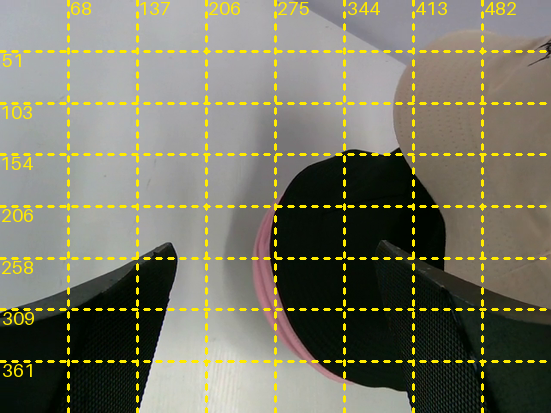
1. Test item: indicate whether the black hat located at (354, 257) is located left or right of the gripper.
right
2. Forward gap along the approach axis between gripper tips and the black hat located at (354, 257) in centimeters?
5.8 centimeters
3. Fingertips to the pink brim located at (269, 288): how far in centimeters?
17.5 centimeters
